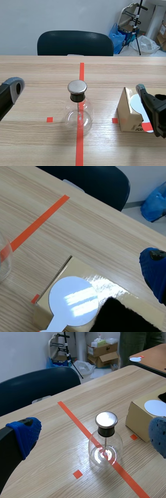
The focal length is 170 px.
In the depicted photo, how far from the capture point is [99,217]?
0.532 meters

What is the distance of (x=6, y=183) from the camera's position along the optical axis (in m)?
0.513

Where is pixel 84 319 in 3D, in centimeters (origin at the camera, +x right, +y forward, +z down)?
(0.2, 23.2, 9.6)

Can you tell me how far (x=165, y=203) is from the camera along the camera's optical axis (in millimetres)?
1692

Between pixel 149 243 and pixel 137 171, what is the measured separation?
1185 millimetres

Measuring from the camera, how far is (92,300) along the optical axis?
249 mm

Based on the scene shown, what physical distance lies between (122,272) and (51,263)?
0.177m

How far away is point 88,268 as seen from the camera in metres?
0.280

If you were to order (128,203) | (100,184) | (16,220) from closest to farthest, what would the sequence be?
(16,220) < (100,184) < (128,203)

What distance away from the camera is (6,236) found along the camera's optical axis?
40.5 cm

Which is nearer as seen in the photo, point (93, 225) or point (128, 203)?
point (93, 225)

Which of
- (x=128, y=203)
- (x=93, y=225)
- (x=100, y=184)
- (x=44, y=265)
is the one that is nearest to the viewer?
(x=44, y=265)

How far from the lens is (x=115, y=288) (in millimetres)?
270

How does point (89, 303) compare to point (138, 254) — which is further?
point (138, 254)

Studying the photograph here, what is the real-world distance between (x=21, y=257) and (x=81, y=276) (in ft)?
0.583

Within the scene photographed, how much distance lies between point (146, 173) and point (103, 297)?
1.593 m

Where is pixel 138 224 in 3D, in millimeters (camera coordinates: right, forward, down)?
(183, 561, -80)

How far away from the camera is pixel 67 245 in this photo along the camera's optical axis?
1.434 ft

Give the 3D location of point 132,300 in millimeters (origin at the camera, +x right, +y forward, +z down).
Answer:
(78, 267, 80)

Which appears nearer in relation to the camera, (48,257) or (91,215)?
(48,257)

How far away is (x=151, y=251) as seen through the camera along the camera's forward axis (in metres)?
0.097

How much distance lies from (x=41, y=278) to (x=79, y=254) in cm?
11.3

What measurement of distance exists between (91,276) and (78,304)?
0.162ft
